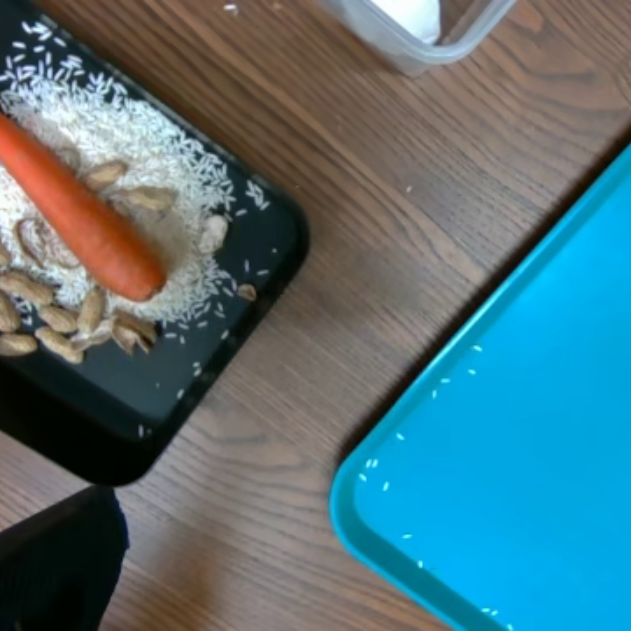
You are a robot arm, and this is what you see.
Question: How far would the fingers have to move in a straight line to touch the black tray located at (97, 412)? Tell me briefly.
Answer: approx 29.1 cm

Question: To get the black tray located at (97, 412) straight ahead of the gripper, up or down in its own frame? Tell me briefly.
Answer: Move down.

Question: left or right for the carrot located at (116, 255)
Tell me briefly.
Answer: The answer is left.

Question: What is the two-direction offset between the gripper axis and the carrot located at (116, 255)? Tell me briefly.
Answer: Move the gripper 13.7 cm left and 2.2 cm down.

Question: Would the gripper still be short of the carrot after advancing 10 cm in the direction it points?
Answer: yes

